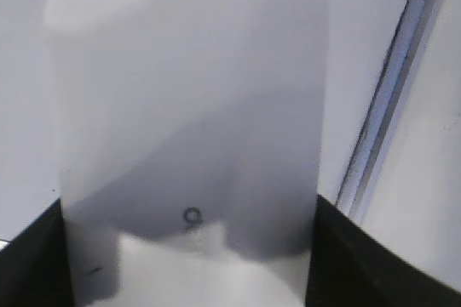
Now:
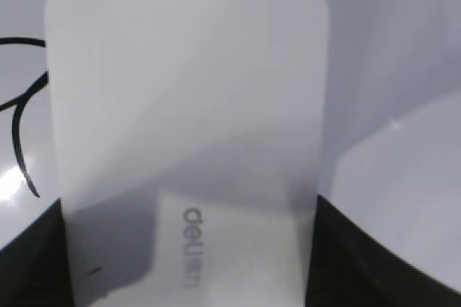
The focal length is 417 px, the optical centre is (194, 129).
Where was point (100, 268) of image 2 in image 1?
moved
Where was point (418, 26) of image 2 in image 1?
out of view
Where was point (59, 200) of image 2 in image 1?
on the gripper
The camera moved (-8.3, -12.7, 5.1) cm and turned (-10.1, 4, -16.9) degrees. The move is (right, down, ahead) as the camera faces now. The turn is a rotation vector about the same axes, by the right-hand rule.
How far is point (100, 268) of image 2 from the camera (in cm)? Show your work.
Match in image 1: it moved, so can't triangulate
Depth ≈ 10.1 cm
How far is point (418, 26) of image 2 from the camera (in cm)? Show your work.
Match in image 1: out of view, so can't triangulate
Depth ≈ 14.8 cm
